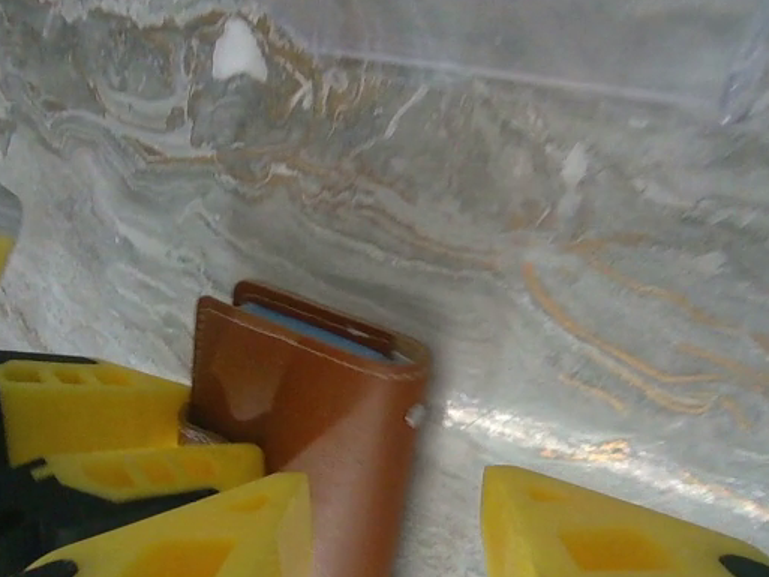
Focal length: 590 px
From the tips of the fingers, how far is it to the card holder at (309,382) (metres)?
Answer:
0.071 m away.
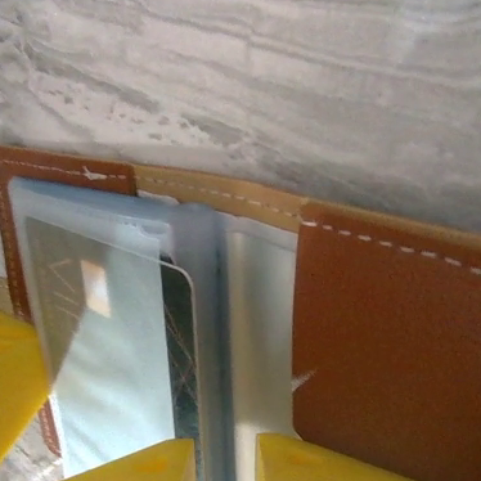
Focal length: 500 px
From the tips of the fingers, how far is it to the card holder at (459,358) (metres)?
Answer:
0.048 m away.
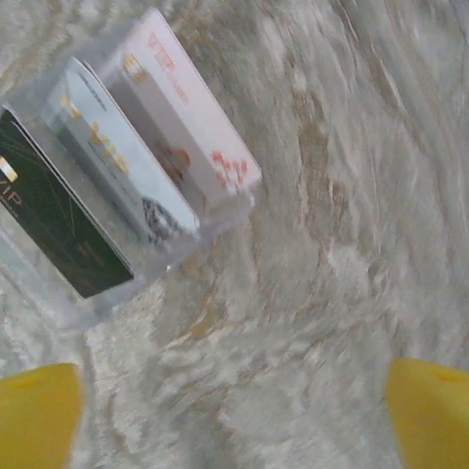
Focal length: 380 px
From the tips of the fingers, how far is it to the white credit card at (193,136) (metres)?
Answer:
0.123 m away.
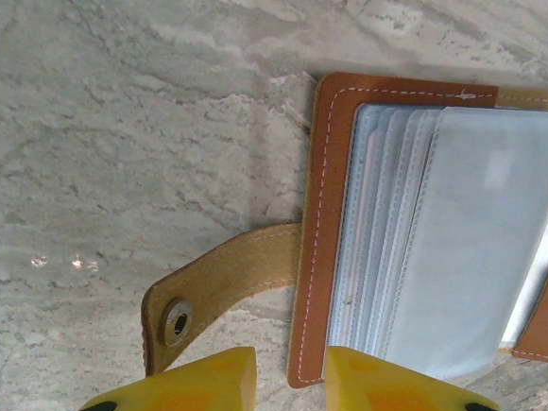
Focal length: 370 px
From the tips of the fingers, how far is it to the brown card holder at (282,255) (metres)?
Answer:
0.032 m away.
